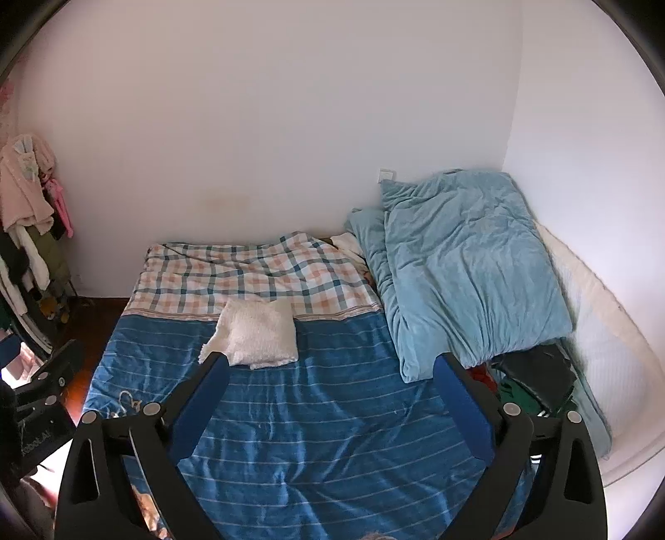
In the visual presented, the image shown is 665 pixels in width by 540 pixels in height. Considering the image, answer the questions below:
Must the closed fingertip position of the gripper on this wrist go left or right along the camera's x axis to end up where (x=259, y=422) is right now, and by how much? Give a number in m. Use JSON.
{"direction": "left", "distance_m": 0.212}

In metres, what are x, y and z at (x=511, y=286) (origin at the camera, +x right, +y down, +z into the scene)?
(0.699, 0.017, 0.815)

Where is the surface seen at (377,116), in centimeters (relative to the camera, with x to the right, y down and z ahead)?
(21.9, -76.7, 100.2)

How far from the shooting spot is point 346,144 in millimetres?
1088

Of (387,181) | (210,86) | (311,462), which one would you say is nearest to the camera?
(311,462)

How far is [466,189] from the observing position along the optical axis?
1.127m

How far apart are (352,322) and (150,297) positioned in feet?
3.010

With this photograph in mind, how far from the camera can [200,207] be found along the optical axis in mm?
1196

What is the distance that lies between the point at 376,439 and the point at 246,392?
0.434 meters

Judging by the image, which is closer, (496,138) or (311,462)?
(311,462)

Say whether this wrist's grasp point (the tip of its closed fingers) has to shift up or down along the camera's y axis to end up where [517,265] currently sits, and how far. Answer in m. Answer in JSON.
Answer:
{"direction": "up", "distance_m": 0.104}

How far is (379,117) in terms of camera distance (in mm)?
1004

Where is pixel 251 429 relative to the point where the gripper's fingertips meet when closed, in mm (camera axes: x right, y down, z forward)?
(-233, 399, 519)

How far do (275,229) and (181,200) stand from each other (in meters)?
0.550

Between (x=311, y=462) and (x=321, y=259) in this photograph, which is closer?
(x=311, y=462)

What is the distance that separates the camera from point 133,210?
44.11 inches

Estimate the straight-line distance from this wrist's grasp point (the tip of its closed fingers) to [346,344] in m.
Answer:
0.816

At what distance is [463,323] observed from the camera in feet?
2.637

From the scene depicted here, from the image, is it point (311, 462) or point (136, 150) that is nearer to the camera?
point (311, 462)

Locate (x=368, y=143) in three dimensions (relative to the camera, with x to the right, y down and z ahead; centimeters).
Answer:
(18.3, -66.1, 108.9)

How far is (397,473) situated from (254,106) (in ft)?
4.817

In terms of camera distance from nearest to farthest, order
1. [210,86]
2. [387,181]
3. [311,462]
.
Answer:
1. [311,462]
2. [210,86]
3. [387,181]

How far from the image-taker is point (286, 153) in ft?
3.572

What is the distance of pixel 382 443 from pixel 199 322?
2.622 ft

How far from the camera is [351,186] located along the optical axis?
4.042ft

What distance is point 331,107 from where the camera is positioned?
0.961 metres

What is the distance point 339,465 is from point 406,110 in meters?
1.418
